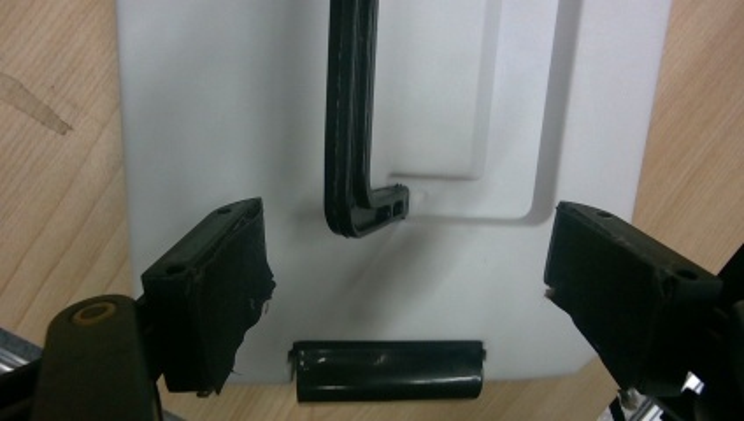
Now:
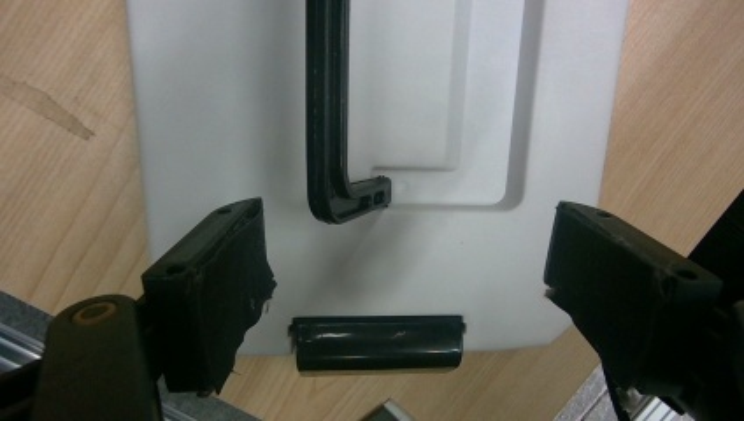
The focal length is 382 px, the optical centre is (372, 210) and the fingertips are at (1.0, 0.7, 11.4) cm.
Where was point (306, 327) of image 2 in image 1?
[308, 353]
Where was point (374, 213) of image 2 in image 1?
[392, 225]
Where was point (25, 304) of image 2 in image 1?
out of view
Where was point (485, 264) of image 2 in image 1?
[509, 284]
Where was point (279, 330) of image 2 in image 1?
[278, 356]
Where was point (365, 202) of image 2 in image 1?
[384, 213]
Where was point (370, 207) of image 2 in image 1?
[388, 218]
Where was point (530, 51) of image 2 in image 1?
[565, 51]
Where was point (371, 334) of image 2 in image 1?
[380, 360]
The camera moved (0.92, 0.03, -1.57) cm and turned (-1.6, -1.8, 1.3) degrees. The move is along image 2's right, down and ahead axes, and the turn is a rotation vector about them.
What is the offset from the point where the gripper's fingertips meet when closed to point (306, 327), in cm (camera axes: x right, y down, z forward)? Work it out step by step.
Same point in image 1: (308, 353)
Lens distortion: small
Corrected for the turn = (308, 353) rotated by (1.6, 1.8, -1.3) degrees = (324, 342)
Disparity in x = 324 - 306 = 18 px
Pixels from centre = 324 - 372 = -48 px
Depth = (focal length · move right - pixels from centre · move ahead) / disparity = (382 · 0.92 - (-48) · (-1.57)) / 18 = (351.44 - 75.36) / 18 = 276.08 / 18 = 15.3 cm
Right of the camera = (x - centre x) · depth / focal length = (306 - 372) · 15.3 / 382 = -2.6 cm
Down from the camera = (y - centre y) · depth / focal length = (327 - 210) · 15.3 / 382 = 4.7 cm
From the fingertips = (right, down, depth) - fingertips = (-2.6, 4.7, 15.3) - (1.0, 0.7, 11.4) = (-3.6, 4.0, 3.9) cm
Between the fingers? no
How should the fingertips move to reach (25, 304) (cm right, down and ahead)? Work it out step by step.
Same point in image 1: out of view, so can't triangulate
Estimated depth ≈ 16.7 cm
Right of the camera = (x - centre x) · depth / focal length = (25 - 372) · 16.7 / 382 = -15.2 cm
Down from the camera = (y - centre y) · depth / focal length = (304 - 210) · 16.7 / 382 = 4.1 cm
From the fingertips = (right, down, depth) - fingertips = (-15.2, 4.1, 16.7) - (1.0, 0.7, 11.4) = (-16.2, 3.4, 5.3) cm
Between the fingers? no
